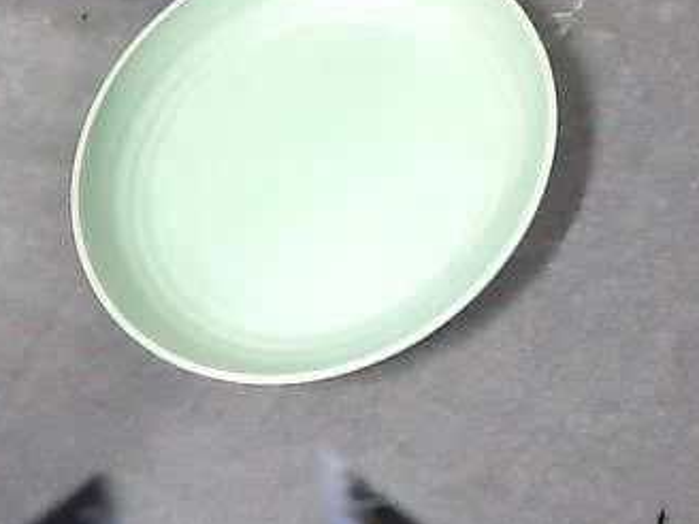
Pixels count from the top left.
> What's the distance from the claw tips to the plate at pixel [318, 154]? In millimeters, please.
Distance is 277 millimeters.
